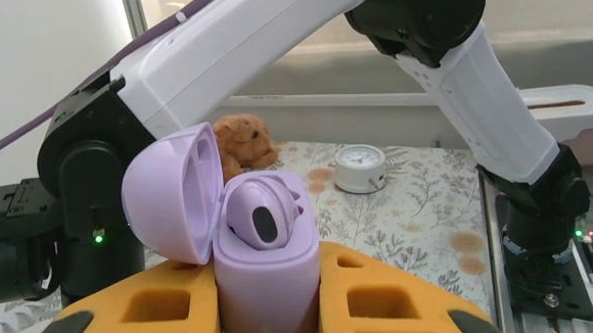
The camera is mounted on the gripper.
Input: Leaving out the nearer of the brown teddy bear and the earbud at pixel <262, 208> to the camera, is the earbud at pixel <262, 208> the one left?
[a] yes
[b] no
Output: b
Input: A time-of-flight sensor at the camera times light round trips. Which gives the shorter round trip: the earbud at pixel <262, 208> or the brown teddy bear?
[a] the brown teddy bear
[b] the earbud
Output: b
